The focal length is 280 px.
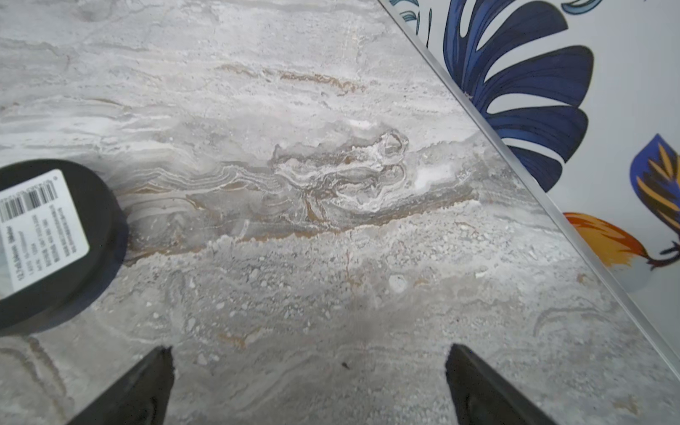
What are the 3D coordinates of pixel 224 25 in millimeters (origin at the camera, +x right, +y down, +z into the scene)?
(-109, -164, 251)

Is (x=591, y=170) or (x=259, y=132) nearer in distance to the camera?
(x=259, y=132)

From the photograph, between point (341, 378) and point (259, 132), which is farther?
point (259, 132)

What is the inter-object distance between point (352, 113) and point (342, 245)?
11.0cm

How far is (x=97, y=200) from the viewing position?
5.33 inches

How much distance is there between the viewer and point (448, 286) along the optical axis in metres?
0.181

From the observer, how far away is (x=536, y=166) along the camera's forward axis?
25.2 centimetres

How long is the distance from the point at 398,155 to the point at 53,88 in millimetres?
258

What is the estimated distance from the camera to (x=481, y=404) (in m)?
0.084

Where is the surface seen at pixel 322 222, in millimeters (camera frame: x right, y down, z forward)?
(-12, 6, 182)

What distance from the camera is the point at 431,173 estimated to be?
222 millimetres

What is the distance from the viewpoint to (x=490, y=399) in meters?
0.080

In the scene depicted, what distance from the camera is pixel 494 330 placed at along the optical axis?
176 millimetres

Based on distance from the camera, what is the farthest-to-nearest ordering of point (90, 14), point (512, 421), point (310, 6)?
1. point (310, 6)
2. point (90, 14)
3. point (512, 421)

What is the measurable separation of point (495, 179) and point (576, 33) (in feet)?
0.359

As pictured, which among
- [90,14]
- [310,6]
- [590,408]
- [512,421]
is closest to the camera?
[512,421]

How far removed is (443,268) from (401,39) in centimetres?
23.7

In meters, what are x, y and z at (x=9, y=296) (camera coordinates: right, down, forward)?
(-0.144, 0.034, 0.110)

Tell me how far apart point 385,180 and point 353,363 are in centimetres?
11.4

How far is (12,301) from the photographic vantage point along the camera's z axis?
11.0 cm

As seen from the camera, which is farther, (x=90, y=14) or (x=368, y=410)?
(x=90, y=14)

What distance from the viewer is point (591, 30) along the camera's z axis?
21.3 centimetres

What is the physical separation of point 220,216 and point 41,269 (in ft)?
0.276
